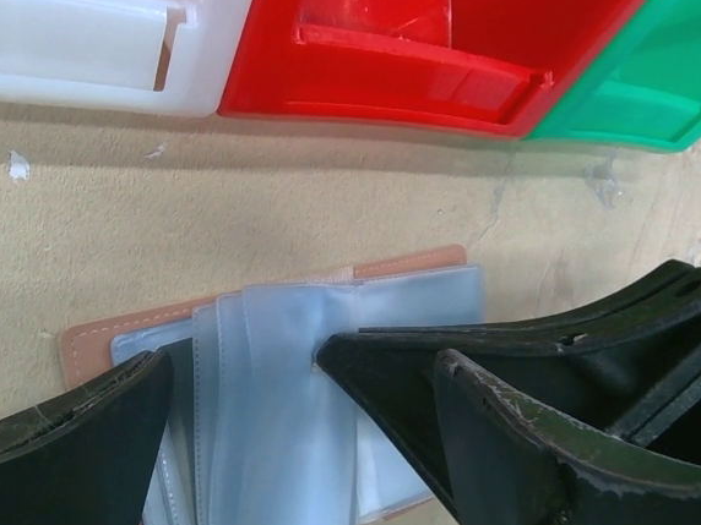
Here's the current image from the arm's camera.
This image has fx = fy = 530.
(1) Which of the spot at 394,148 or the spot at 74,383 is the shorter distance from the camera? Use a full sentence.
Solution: Depth-wise, of the spot at 394,148 and the spot at 74,383, the nearer is the spot at 74,383.
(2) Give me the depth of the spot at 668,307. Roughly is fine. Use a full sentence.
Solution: The estimated depth of the spot at 668,307 from the camera is 14 centimeters.
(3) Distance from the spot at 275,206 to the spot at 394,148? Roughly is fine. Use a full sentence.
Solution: The spot at 275,206 lies at a distance from the spot at 394,148 of about 6 centimeters.
